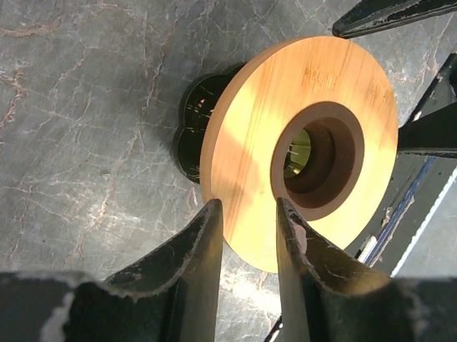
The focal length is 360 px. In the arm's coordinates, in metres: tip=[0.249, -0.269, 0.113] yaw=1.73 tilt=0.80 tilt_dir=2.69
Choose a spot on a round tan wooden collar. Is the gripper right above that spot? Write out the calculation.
Round tan wooden collar: at (312, 86)
Going straight down, the gripper lands at: (235, 198)
Gap right in the picture: about 0.040 m
Gap up in the picture: about 0.046 m
Picture right, in the arm's axes = (cos(yaw), sin(yaw)) = (cos(1.73), sin(1.73)) = (-0.159, 0.987)
Picture up, in the arm's axes = (-sin(yaw), cos(yaw)) = (-0.987, -0.159)
Move = gap right * picture right + gap up * picture up = 0.040 * (-0.159, 0.987) + 0.046 * (-0.987, -0.159) = (-0.052, 0.032) m
Target = tip + move = (0.249, -0.269) + (-0.052, 0.032) = (0.197, -0.237) m
Length of the move = sqrt((-0.052)^2 + 0.032^2) = 0.061 m
Lined up (within 0.02 m)? 0.061 >= 0.02, so no
